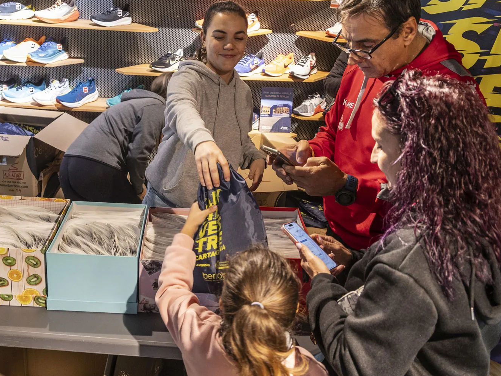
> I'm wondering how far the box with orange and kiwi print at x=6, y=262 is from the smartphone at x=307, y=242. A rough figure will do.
About 0.7 meters
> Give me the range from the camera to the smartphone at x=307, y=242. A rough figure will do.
About 1.6 meters
